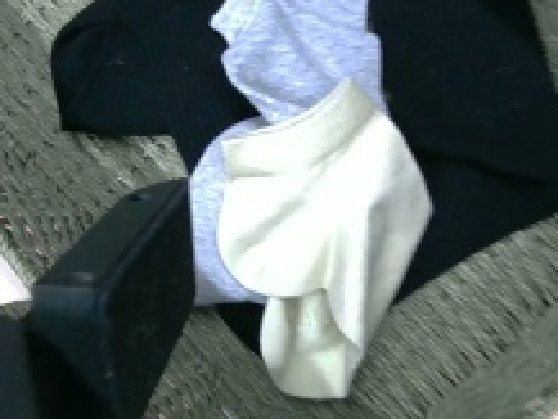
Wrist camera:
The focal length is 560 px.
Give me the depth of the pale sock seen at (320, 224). 23.1 cm.
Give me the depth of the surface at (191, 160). 27.0 cm.
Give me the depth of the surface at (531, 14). 24.2 cm.
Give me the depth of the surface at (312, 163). 22.6 cm.
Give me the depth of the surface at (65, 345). 7.1 cm.
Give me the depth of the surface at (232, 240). 24.2 cm.
